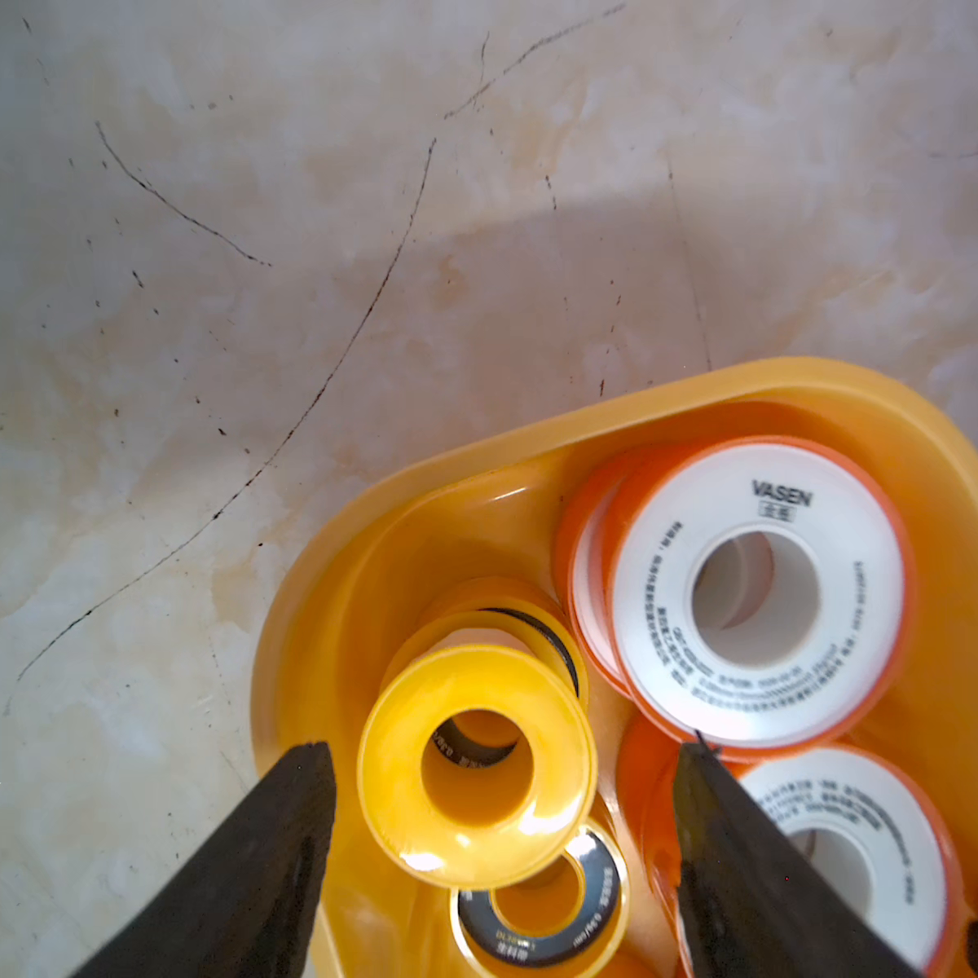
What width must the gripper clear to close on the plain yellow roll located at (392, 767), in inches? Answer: 2.2 inches
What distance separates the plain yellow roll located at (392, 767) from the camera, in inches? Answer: 5.0 inches
